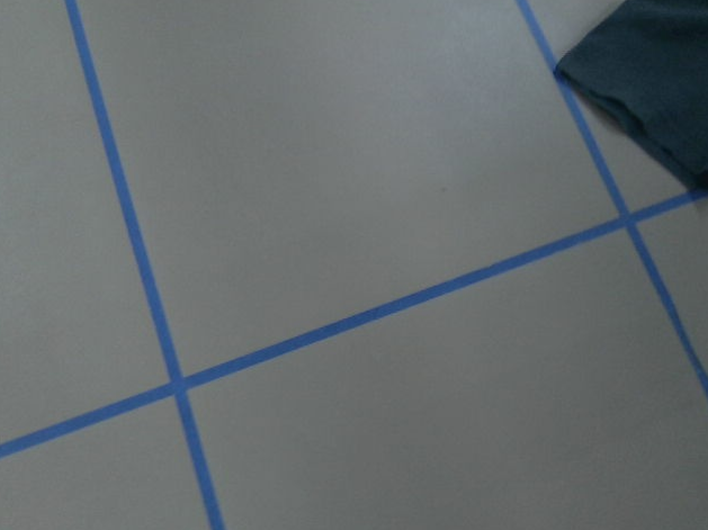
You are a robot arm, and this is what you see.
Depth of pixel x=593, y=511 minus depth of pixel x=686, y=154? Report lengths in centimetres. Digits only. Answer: -6.8
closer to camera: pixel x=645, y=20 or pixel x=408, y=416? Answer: pixel x=408, y=416
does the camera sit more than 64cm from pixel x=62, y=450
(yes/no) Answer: No.
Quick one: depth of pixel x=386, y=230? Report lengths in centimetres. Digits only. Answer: 44.8
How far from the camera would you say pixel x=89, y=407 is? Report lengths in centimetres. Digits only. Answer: 40.4
